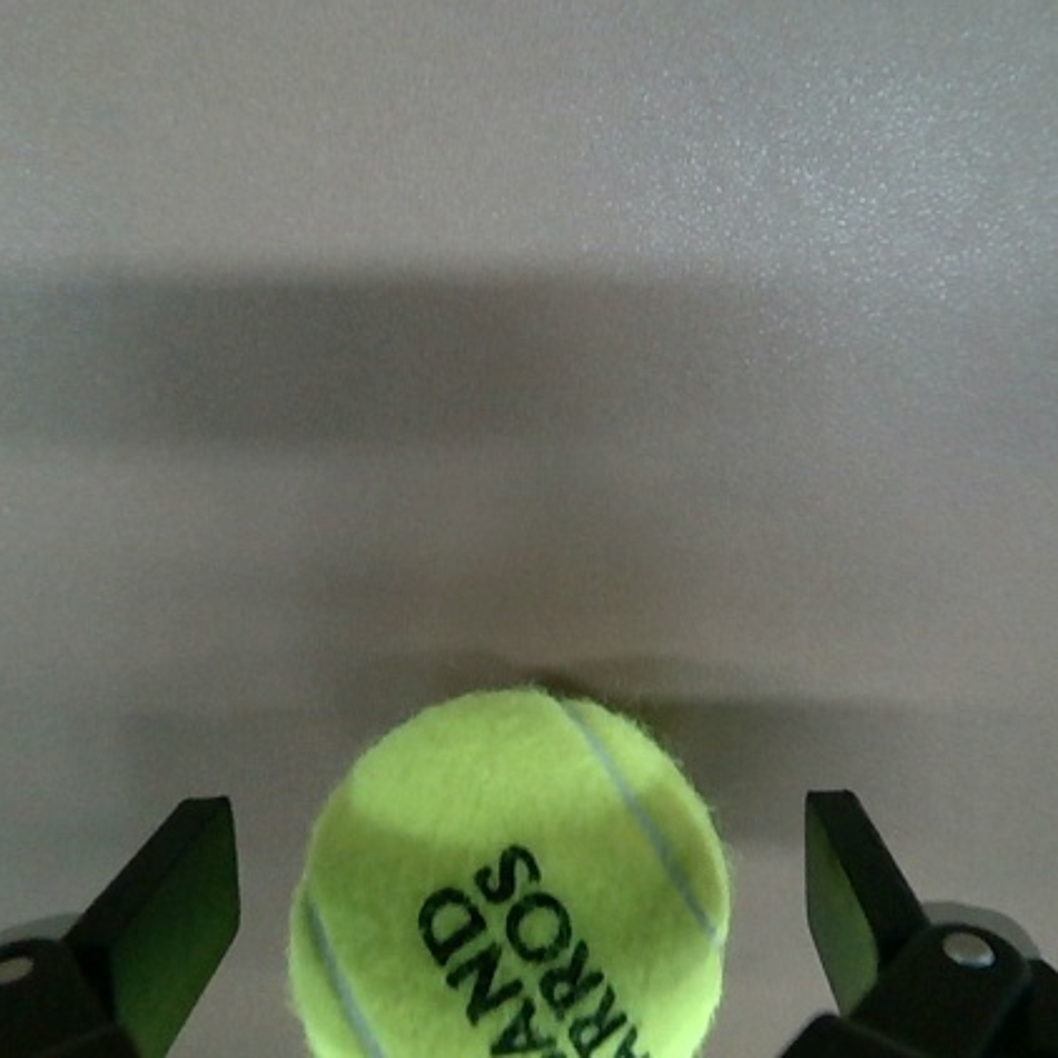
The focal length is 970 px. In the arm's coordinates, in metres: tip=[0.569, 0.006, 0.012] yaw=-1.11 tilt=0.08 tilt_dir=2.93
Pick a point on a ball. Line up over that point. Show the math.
Ball: pixel (510, 878)
Where the gripper would land: (521, 813)
Error right in the picture ≈ 0.002 m
Error up in the picture ≈ 0.011 m, after correcting for the viewing angle (in raw pixels, the point is below the landing spot)
Picture right, in the arm's axes = (cos(yaw), sin(yaw)) = (cos(-1.11), sin(-1.11)) = (0.445, -0.896)
Picture up, in the arm's axes = (-sin(yaw), cos(yaw)) = (0.896, 0.445)
Move = error right * picture right + error up * picture up = 0.002 * (0.445, -0.896) + 0.011 * (0.896, 0.445) = (0.011, 0.003) m
New position = tip + move = (0.569, 0.006) + (0.011, 0.003) = (0.580, 0.009) m
Distance to move = sqrt(0.011^2 + 0.003^2) = 0.011 m
Lined up before the move (within 0.02 m)? 0.011 < 0.02, so yes
